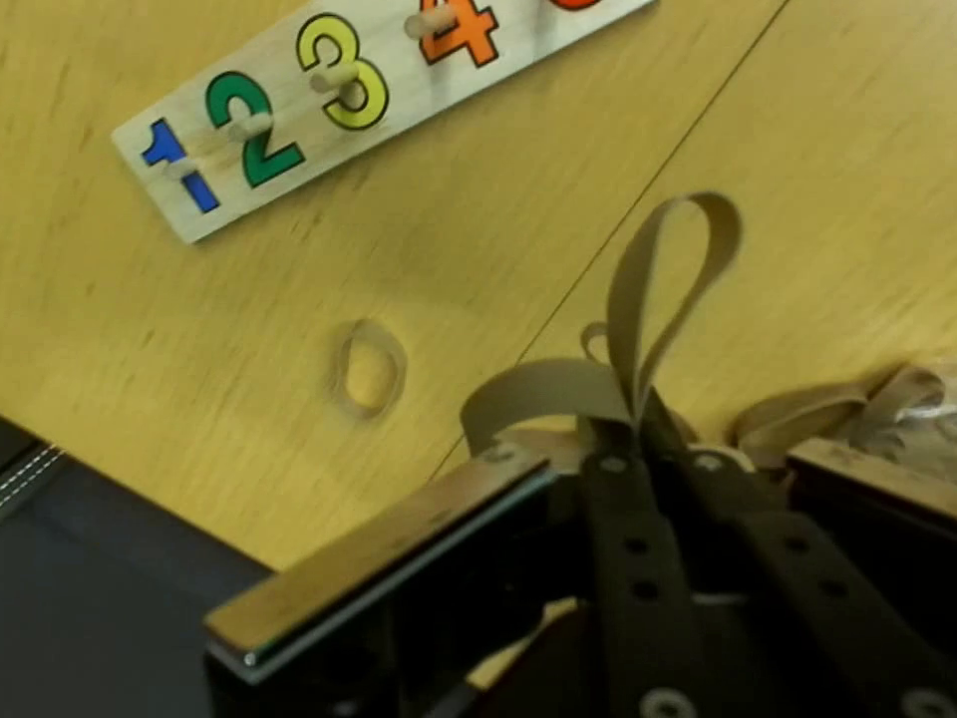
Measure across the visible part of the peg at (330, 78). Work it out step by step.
Real size ≈ 1.8 cm
Edges: (311, 85), (357, 69)
Size in pixels = √((357 - 311)² + (85 - 69)²) = 49 px
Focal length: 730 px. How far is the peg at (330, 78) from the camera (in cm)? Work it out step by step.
Depth = focal length × real size / size in pixels = 730 × 1.8 / 49 = 26.8 cm
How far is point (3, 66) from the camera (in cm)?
30.2
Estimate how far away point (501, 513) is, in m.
0.112
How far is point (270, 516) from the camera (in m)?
0.398
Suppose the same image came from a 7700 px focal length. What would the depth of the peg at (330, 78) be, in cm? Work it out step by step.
Depth = focal length × real size / size in pixels = 7700 × 1.8 / 49 = 282.9 cm
